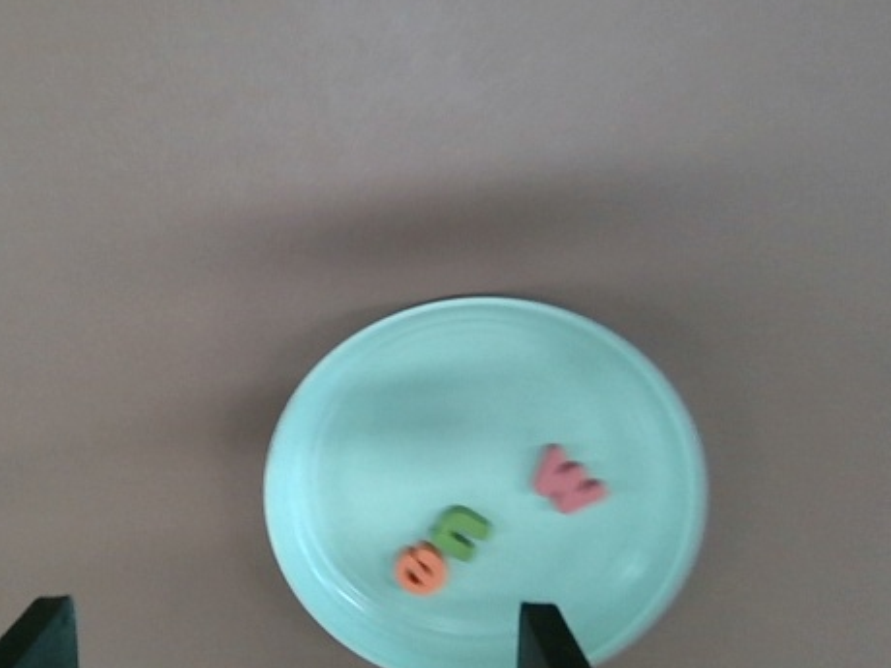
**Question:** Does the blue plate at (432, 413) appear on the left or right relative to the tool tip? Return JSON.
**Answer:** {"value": "right"}

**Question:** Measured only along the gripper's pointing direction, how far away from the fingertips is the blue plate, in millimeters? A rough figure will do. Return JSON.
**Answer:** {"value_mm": 197}

